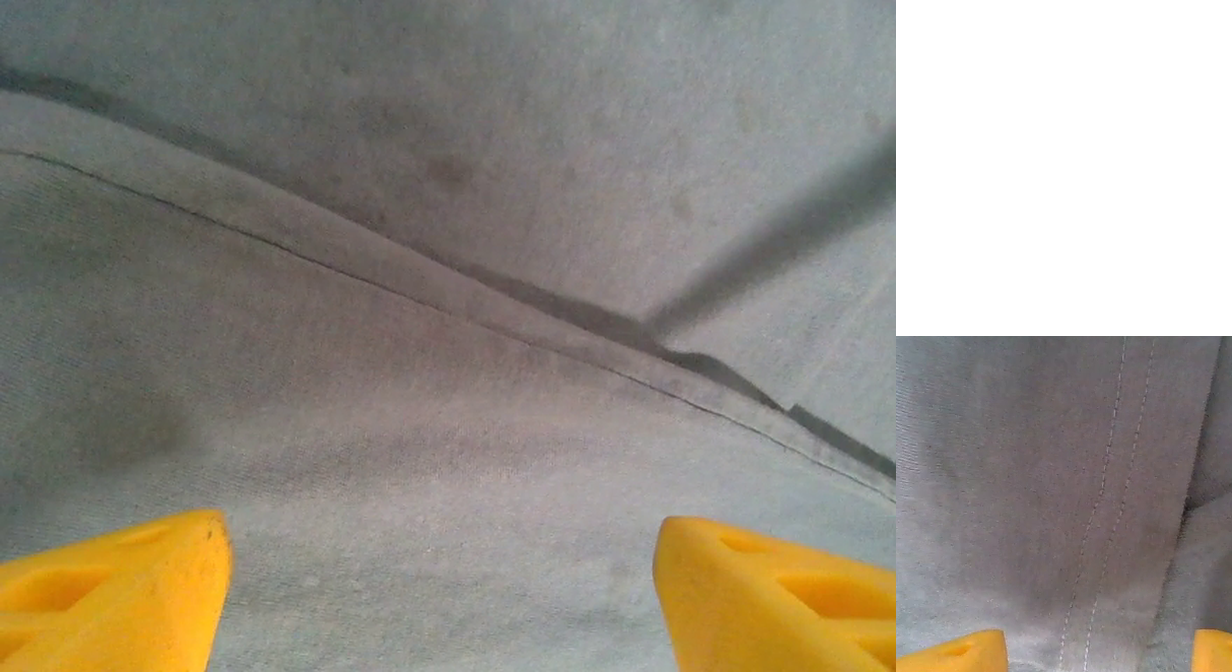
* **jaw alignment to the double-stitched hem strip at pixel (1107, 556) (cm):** right: 0.2 and up: 0.9
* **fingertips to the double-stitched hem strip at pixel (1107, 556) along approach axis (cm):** 2.4
